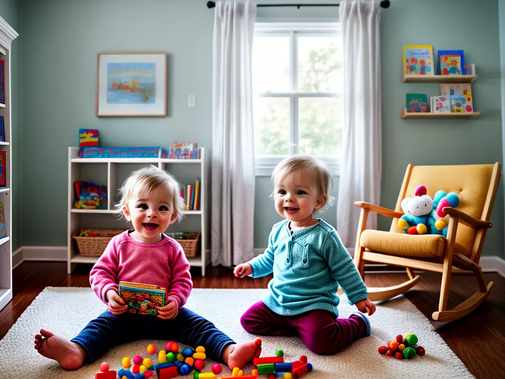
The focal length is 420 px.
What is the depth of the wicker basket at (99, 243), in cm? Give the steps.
Edges: (75, 231), (123, 231)
Real span ≈ 34.9 cm
Span in pixels = 123 - 75 = 48 px
Distance from the camera = focal length × real span / span in pixels = 420 × 34.9 / 48 = 305.4 cm
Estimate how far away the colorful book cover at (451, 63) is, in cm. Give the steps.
Edges: (438, 62), (464, 62)
Real span ≈ 20.3 cm
Span in pixels = 464 - 438 = 26 px
Distance from the camera = focal length × real span / span in pixels = 420 × 20.3 / 26 = 327.9 cm
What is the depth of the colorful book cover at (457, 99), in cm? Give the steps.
Edges: (440, 94), (471, 94)
Real span ≈ 23.7 cm
Span in pixels = 471 - 440 = 31 px
Distance from the camera = focal length × real span / span in pixels = 420 × 23.7 / 31 = 321.1 cm
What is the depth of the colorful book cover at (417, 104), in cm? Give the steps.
Edges: (405, 102), (426, 102)
Real span ≈ 15.8 cm
Span in pixels = 426 - 405 = 21 px
Distance from the camera = focal length × real span / span in pixels = 420 × 15.8 / 21 = 316.0 cm
